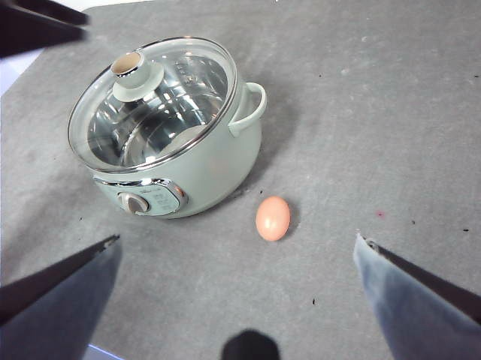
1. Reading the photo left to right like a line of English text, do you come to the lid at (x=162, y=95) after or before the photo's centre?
before
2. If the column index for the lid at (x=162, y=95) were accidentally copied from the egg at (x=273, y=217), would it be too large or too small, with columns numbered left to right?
too large
